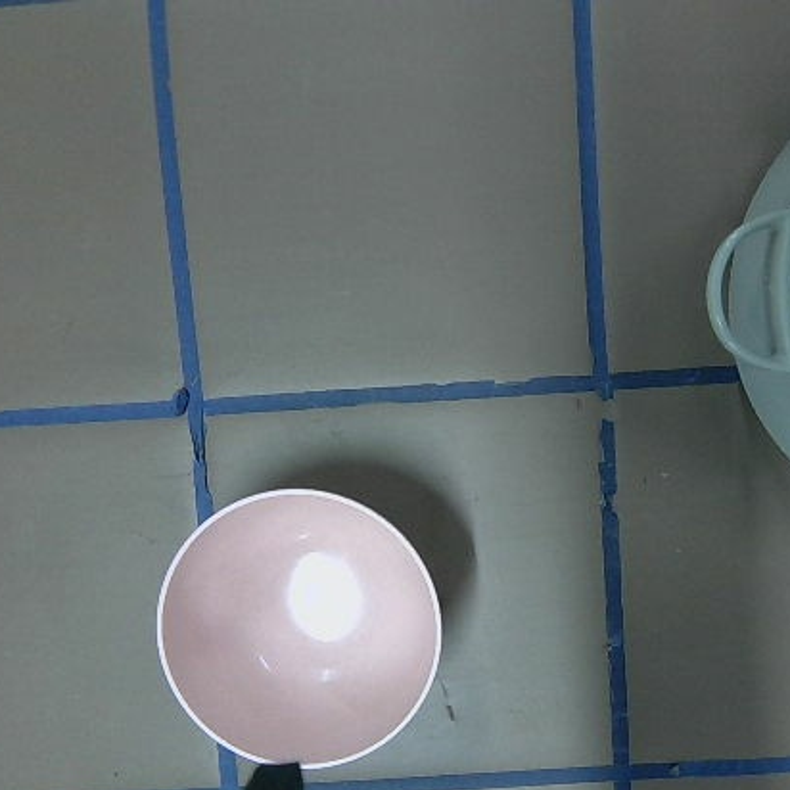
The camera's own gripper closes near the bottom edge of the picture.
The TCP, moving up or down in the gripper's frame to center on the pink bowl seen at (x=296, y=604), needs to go 6.8 centimetres down.
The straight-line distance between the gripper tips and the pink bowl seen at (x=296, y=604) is 39.2 centimetres.
